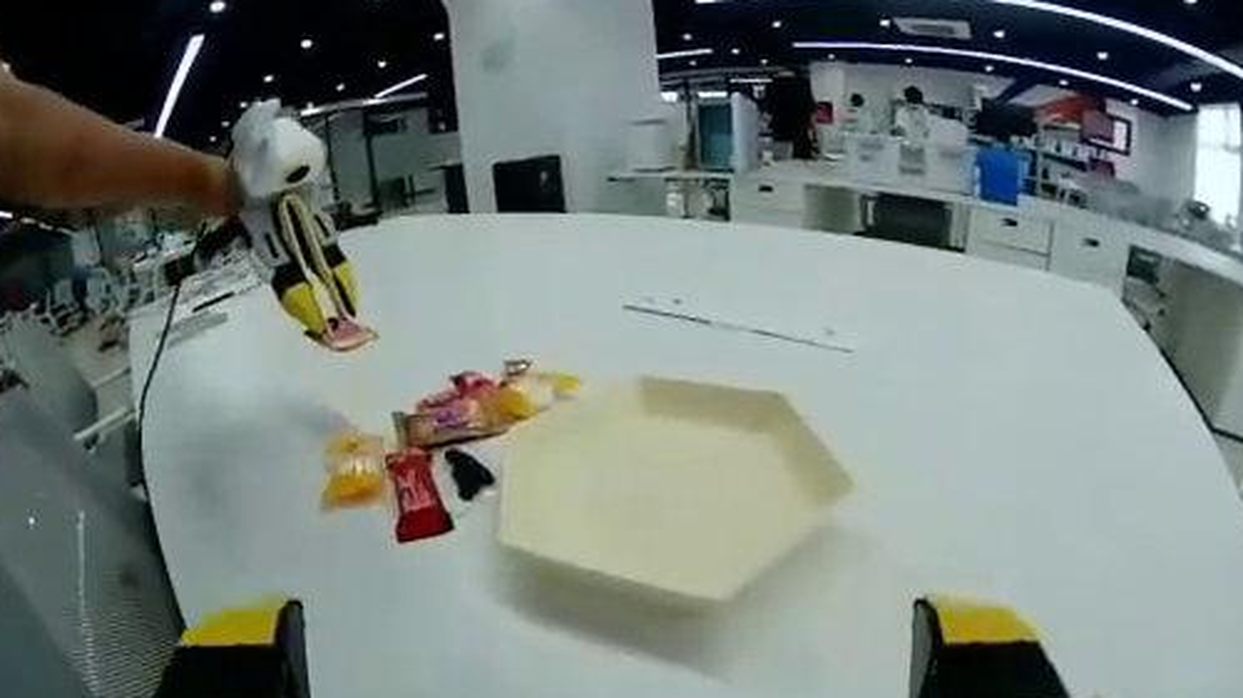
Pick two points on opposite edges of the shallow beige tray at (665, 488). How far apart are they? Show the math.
Actual span: about 19.7 cm
Opposite edges: (506, 469), (827, 511)
Span in pixels = sqrt((827 - 506)^2 + (511 - 469)^2) = 324 px
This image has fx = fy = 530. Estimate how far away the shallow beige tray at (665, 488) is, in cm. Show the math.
Distance from the camera = focal length * actual span / span in pixels = 530 * 19.7 / 324 = 32.2 cm
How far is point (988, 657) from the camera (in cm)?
6.6
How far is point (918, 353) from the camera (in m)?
0.48
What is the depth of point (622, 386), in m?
0.40
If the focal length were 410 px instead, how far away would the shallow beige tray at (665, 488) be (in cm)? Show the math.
Distance from the camera = focal length * actual span / span in pixels = 410 * 19.7 / 324 = 24.9 cm
